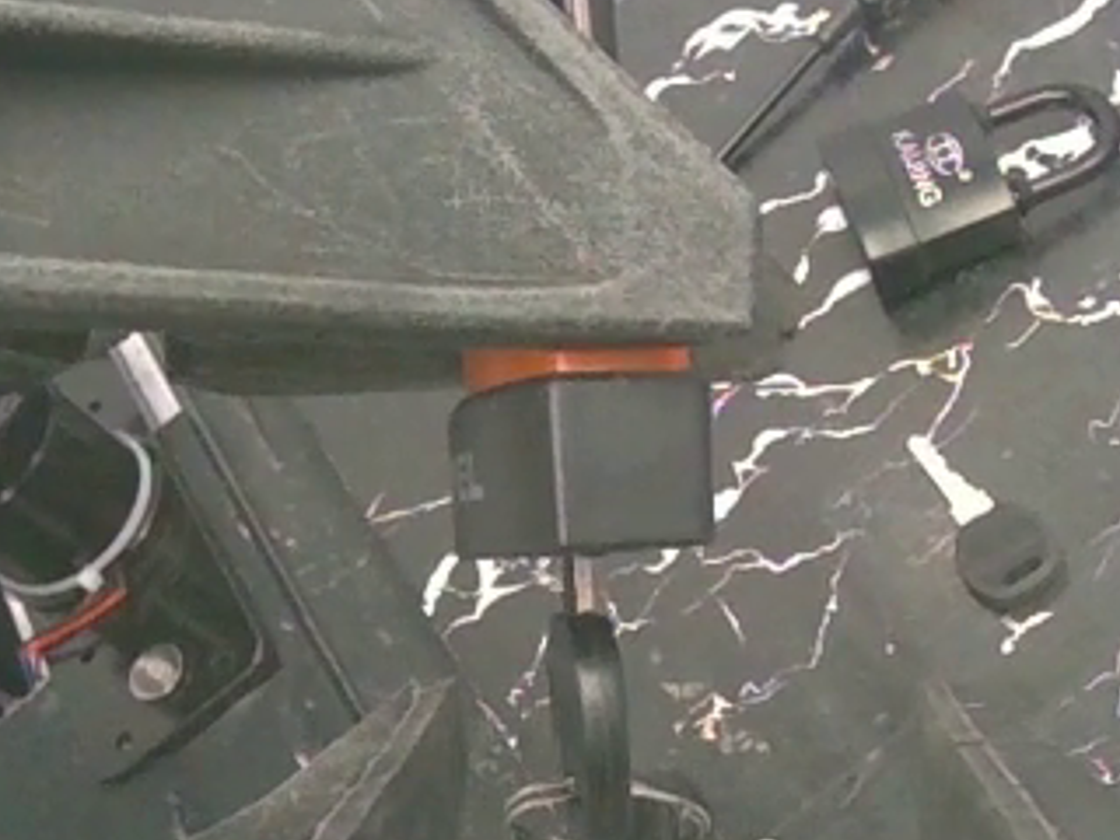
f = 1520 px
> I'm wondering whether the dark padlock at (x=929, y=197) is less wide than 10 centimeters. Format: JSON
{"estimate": true}
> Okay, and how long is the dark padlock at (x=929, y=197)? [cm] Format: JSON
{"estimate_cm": 8.9}
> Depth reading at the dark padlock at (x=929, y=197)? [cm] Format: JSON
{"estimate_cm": 44.9}
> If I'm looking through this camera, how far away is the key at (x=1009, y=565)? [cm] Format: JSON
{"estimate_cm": 40.6}
